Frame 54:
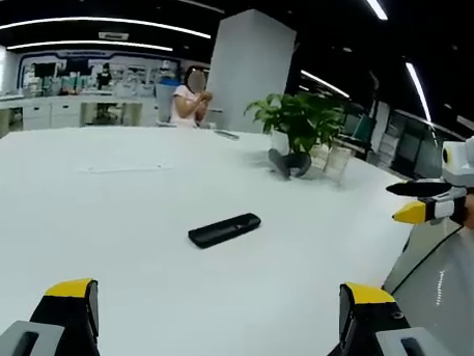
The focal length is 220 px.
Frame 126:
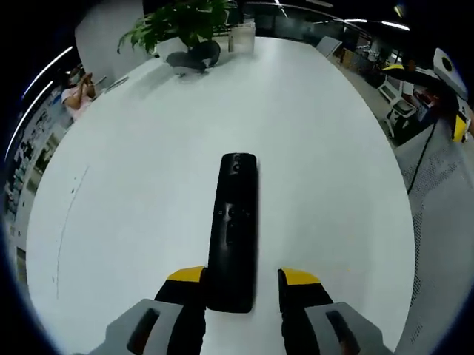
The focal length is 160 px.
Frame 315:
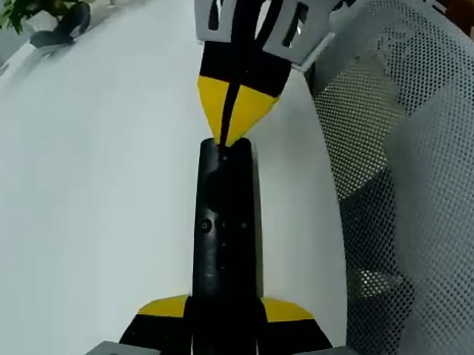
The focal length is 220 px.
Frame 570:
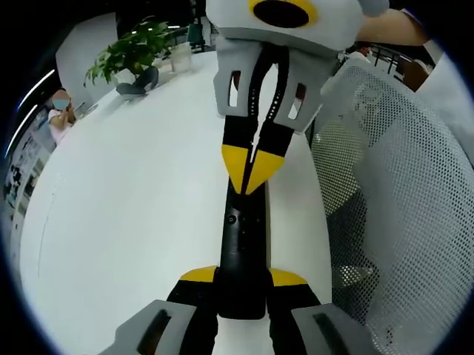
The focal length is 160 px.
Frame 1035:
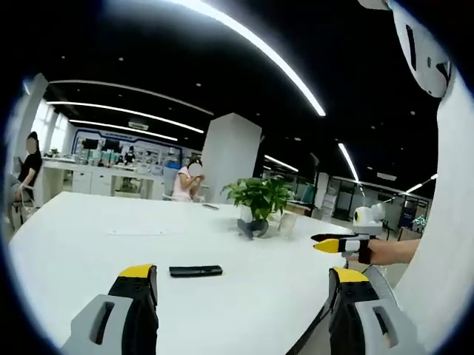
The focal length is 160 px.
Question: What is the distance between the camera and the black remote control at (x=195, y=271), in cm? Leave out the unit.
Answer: 36.3

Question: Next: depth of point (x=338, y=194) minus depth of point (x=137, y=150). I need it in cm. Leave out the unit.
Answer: 63.1

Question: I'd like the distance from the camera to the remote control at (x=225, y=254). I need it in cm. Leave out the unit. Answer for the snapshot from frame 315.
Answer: 12.0

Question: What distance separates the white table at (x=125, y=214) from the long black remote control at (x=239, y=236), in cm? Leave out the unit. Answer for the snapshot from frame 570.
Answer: 14.7

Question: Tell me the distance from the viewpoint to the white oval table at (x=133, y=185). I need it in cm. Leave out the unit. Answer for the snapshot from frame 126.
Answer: 17.1

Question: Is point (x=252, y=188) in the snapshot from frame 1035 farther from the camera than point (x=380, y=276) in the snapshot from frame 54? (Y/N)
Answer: Y

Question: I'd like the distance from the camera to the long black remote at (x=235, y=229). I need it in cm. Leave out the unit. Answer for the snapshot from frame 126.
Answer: 13.1

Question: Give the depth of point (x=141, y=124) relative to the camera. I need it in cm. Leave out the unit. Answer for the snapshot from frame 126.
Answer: 23.0

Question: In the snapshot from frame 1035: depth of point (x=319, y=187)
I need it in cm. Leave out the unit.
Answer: 470.4

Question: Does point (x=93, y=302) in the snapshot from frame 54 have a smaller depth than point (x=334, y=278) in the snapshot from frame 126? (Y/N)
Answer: Y

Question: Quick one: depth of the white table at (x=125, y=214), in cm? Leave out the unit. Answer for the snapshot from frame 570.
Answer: 15.6

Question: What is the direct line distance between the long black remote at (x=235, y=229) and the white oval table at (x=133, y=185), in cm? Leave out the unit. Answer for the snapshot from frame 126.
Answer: 15.1

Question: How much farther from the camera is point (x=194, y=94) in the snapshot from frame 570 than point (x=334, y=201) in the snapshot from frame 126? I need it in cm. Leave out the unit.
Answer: 17.0

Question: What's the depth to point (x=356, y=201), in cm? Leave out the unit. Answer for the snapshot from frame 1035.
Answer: 412.2

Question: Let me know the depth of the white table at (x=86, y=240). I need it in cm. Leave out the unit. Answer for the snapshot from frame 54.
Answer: 27.6

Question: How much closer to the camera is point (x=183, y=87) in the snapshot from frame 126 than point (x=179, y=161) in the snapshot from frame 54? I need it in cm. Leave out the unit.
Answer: 40.0

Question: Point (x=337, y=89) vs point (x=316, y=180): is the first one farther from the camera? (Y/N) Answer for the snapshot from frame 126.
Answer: Y

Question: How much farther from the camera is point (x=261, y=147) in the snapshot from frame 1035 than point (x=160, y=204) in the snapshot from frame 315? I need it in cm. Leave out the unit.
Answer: 364.8

